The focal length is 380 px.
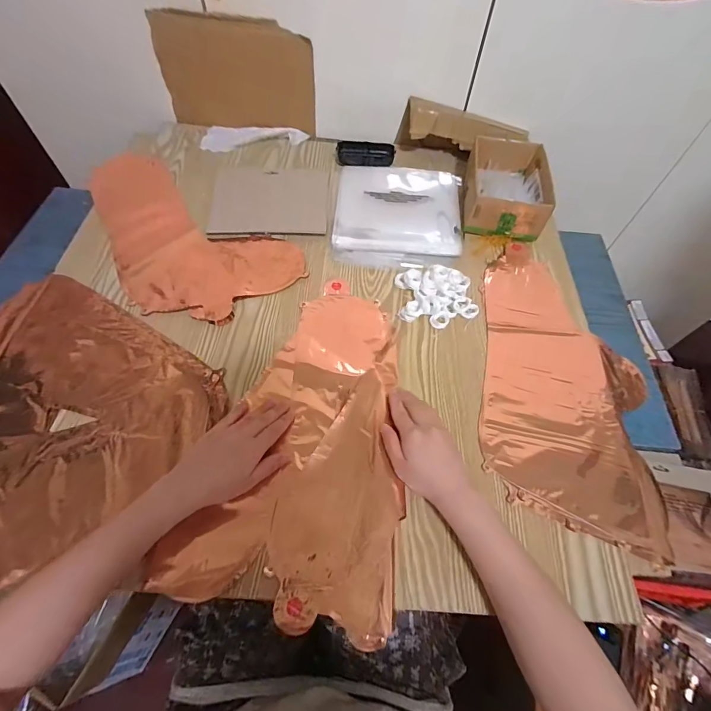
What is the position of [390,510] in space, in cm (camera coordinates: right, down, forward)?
(3.8, 16.8, 41.5)

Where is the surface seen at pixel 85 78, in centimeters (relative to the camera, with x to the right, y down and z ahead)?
(-68.9, -70.5, 97.6)

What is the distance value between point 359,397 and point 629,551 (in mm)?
336

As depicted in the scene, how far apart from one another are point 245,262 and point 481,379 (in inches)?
15.51

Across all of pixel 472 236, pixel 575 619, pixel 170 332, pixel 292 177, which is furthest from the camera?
pixel 292 177

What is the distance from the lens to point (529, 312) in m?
0.566

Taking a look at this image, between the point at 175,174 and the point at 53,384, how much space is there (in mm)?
441

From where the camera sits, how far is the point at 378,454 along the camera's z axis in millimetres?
441

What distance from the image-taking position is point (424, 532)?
0.414 meters

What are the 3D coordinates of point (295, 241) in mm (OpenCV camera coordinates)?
(-99, -189, 635)

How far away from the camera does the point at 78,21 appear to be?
3.039 ft

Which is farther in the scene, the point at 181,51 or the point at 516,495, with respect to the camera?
the point at 181,51

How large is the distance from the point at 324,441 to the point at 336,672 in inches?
11.36

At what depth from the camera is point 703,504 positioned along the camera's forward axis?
25.61 inches

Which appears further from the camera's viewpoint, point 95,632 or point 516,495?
point 95,632

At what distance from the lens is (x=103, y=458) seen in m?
0.439

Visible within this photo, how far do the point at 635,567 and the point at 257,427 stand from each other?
43.3cm

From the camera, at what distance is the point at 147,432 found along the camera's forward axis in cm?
45.5

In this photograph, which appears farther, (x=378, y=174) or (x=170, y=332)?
(x=378, y=174)

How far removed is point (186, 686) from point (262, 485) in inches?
10.15

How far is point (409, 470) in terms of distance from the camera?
40.9cm

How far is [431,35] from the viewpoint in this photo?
25.78 inches

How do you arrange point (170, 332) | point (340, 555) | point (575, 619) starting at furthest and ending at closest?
point (170, 332) → point (340, 555) → point (575, 619)
